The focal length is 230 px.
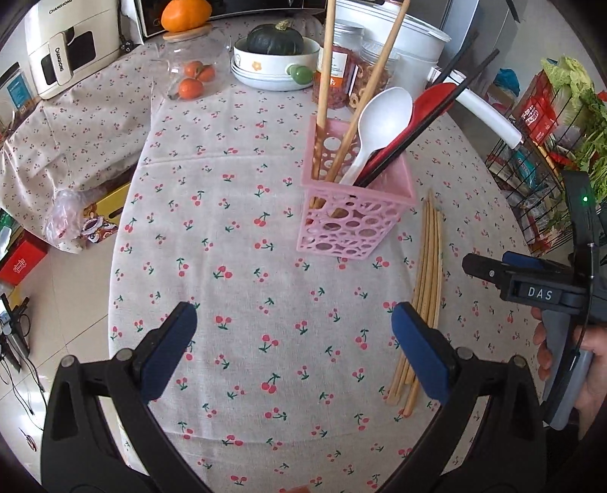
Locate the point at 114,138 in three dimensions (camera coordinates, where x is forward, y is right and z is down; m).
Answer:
(0.385, -0.415, -0.232)

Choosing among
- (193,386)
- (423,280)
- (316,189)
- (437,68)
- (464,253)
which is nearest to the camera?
(316,189)

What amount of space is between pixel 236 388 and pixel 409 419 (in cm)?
16.1

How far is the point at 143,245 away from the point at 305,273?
167 mm

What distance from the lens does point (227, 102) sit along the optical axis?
31.3 centimetres

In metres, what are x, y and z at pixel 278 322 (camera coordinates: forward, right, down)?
(0.187, -0.012, 0.070)

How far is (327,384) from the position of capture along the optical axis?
0.538 feet

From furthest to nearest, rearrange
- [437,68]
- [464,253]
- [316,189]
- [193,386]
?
[437,68] > [464,253] > [193,386] > [316,189]

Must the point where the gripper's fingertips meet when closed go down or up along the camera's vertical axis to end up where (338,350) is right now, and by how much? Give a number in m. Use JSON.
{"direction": "down", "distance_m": 0.060}

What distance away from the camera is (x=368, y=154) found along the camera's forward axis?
0.522 feet

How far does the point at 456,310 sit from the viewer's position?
0.649 feet

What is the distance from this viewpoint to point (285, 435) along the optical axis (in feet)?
0.458

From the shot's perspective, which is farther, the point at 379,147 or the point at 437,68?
the point at 437,68

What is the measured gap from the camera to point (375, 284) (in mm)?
208

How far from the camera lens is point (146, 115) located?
40.9 centimetres

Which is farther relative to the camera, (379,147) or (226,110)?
(226,110)

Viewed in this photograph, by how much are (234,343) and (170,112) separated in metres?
0.346

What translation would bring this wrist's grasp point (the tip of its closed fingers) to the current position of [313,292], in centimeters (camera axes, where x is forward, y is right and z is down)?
(7.1, 1.8, 1.3)

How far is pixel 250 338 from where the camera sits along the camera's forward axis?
0.178m

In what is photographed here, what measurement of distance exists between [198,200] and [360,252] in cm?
17.2

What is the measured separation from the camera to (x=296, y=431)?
0.142m

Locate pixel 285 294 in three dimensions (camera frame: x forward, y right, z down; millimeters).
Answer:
(199, -6, 49)

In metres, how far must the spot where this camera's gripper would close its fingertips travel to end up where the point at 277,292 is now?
0.071

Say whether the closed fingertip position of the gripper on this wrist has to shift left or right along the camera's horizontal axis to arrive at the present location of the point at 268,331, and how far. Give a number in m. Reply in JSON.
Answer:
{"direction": "left", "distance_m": 0.020}

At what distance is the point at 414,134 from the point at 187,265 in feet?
0.724

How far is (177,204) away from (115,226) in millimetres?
469
